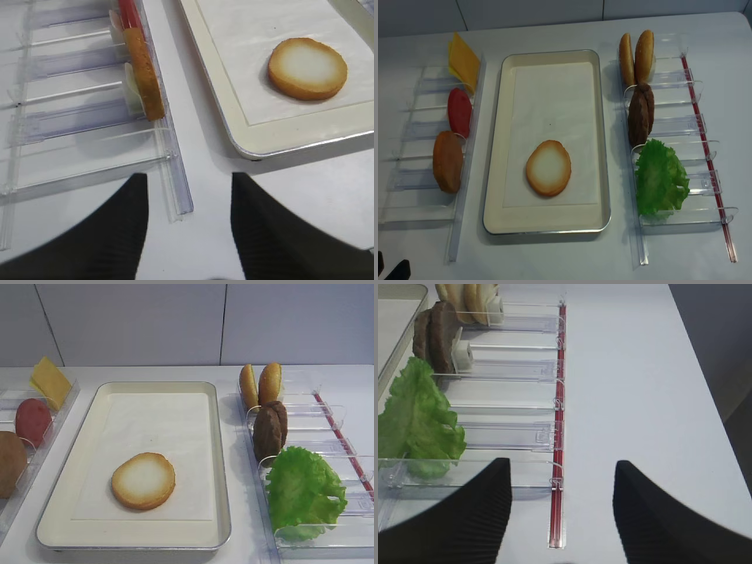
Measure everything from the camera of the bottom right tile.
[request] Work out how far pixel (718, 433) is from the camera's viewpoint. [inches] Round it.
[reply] 12 in
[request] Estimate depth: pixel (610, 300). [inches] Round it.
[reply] 18 in
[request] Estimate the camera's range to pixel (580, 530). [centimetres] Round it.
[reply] 25 cm
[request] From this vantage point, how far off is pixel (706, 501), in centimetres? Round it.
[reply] 27 cm
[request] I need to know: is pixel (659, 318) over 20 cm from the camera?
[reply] Yes
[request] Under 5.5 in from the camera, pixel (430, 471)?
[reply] No
